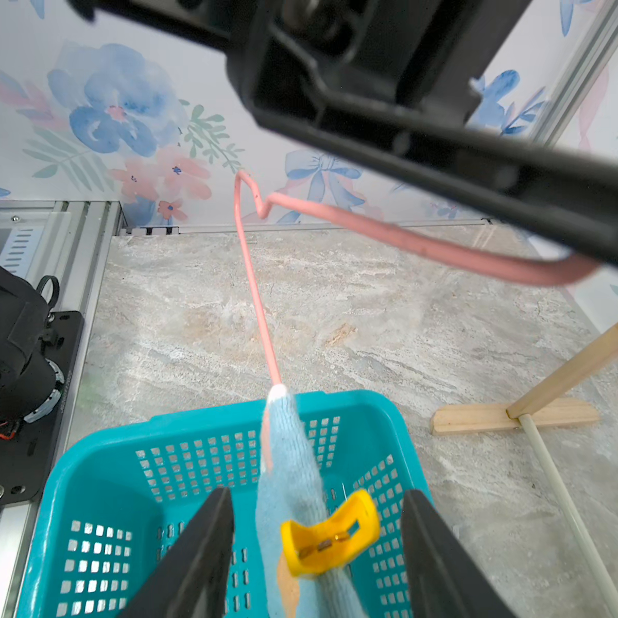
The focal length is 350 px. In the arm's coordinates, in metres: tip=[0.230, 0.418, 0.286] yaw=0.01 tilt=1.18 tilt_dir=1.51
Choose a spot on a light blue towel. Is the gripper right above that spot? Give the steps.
Light blue towel: pixel (287, 454)
Where the gripper would land: (275, 588)
Error right in the picture ~ -0.011 m (as if seen from straight overhead; perspective puts the point's pixel right of the landing spot)
Error up in the picture ~ 0.025 m
Picture right, in the arm's axes = (cos(yaw), sin(yaw)) = (cos(0.01), sin(0.01)) = (1.000, 0.010)
Picture up, in the arm's axes = (-sin(yaw), cos(yaw)) = (-0.010, 1.000)
Move = error right * picture right + error up * picture up = -0.011 * (1.000, 0.010) + 0.025 * (-0.010, 1.000) = (-0.011, 0.025) m
Target = tip + move = (0.230, 0.418) + (-0.011, 0.025) = (0.219, 0.443) m
Distance to move = sqrt((-0.011)**2 + 0.025**2) = 0.027 m
Lined up (within 0.02 m)? 0.027 >= 0.02, so no
